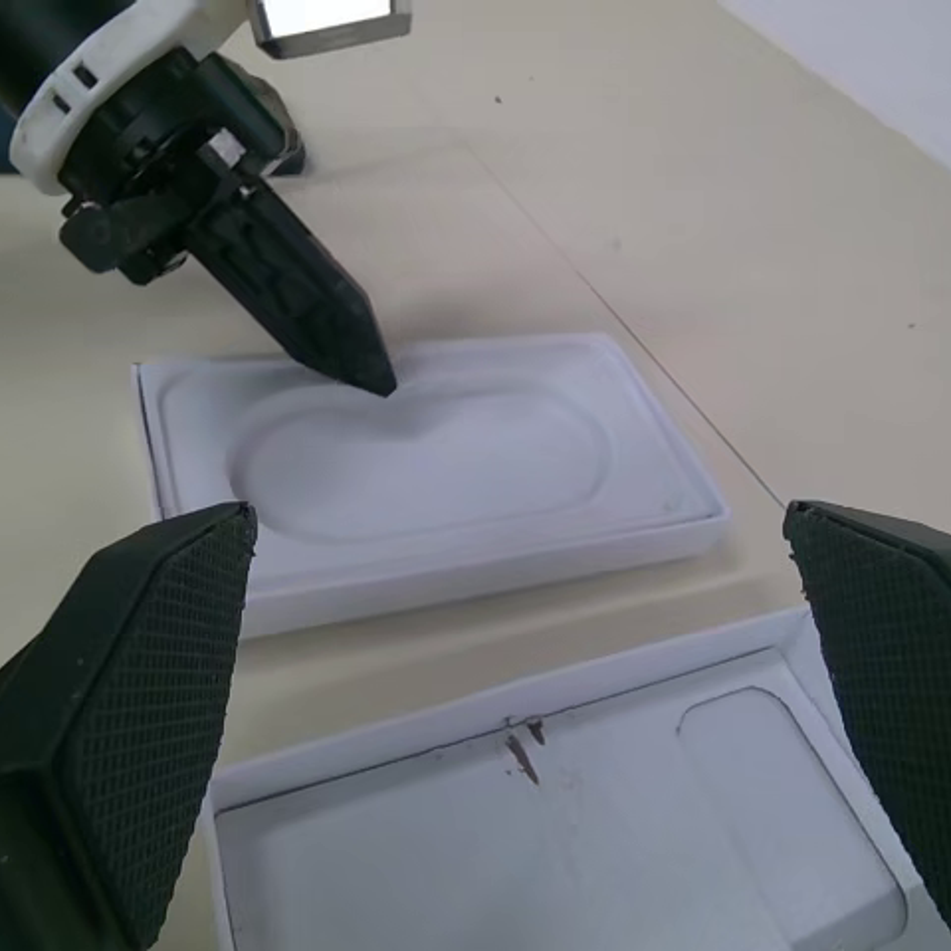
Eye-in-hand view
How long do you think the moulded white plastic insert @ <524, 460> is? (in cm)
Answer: 18.1 centimetres
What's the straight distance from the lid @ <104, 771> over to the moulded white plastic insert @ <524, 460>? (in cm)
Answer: 22.3 centimetres
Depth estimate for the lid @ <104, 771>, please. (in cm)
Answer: 6.2 centimetres
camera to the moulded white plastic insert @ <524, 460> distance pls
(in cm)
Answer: 27.7 centimetres
